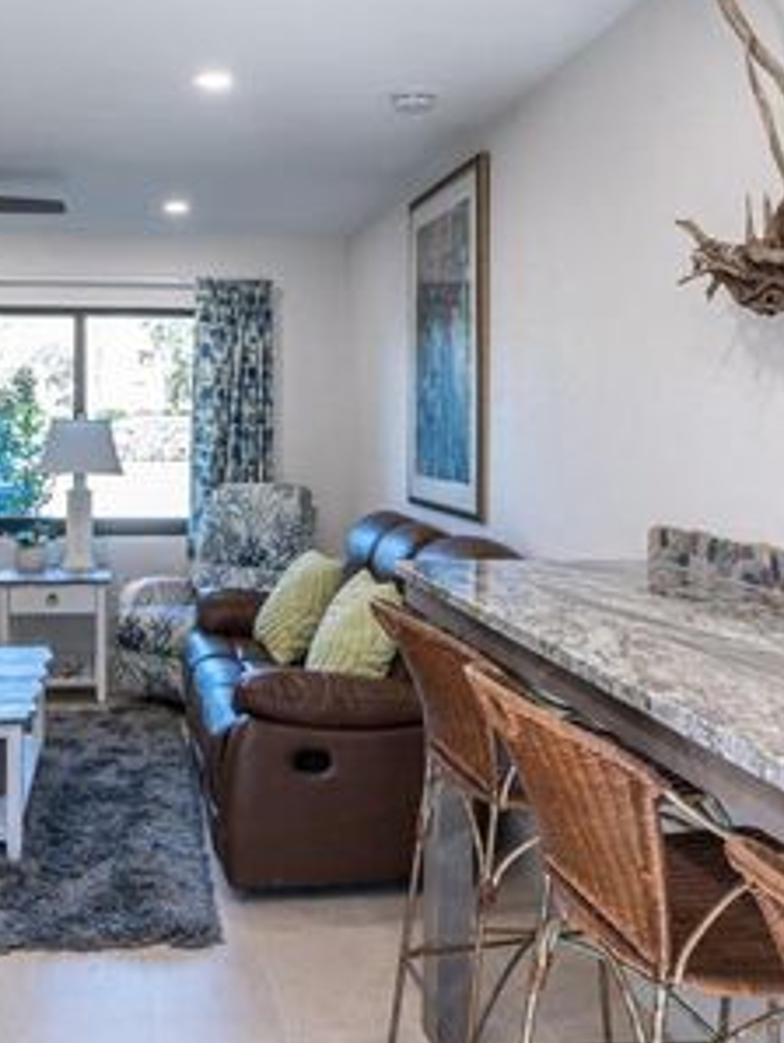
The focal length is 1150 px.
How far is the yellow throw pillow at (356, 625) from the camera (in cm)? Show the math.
Edges: (361, 570), (361, 678)
Actual span ≈ 34.3 cm
Apparent span = 678 - 570 = 108 px
Distance = focal length · actual span / apparent span = 1150 · 34.3 / 108 = 365.2 cm
